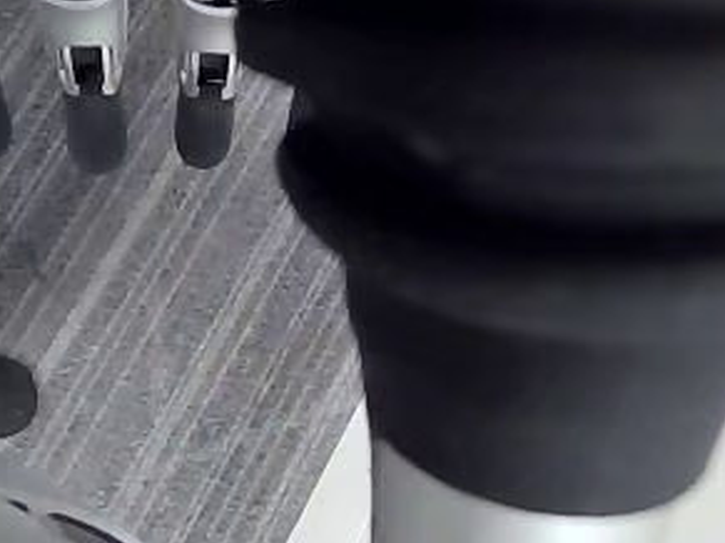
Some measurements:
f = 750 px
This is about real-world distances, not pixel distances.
* **Euclidean distance the spot at pixel [245, 369] to the spot at pixel [693, 115]:** 61.3 centimetres
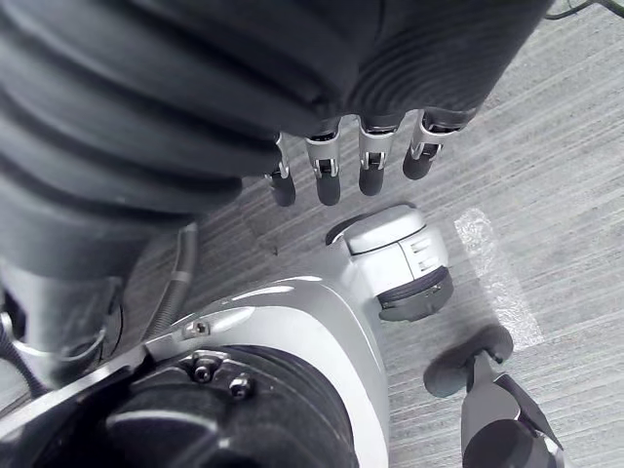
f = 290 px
* **Euclidean distance the spot at pixel [78, 349] to the floor @ [545, 145]:** 68.7 centimetres
